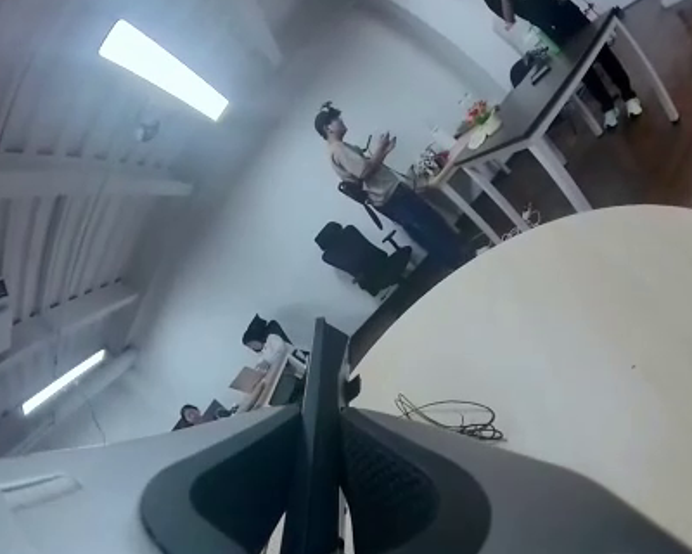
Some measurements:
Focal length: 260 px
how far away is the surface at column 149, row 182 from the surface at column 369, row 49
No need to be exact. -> 8ft.
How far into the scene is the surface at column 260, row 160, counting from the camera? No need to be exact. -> 8ft.
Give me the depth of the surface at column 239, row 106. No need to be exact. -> 7ft.
